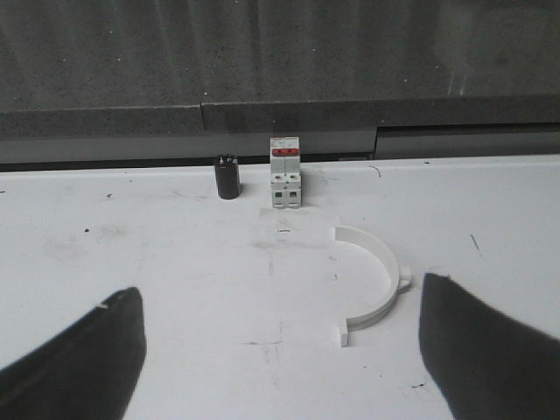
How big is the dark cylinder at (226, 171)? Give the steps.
Actual size ≈ 5.8 cm
Opposite edges: (224, 154), (230, 199)
Apparent size = √((230 − 224)² + (199 − 154)²) = 45 px
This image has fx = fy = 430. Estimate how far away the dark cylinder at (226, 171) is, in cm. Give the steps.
Distance = focal length × actual size / apparent size = 430 × 5.8 / 45 = 55.4 cm
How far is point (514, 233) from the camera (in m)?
0.481
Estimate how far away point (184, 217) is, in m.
0.520
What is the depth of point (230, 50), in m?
0.659
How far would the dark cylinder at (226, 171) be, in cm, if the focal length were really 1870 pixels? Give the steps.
Distance = focal length × actual size / apparent size = 1870 × 5.8 / 45 = 241.0 cm
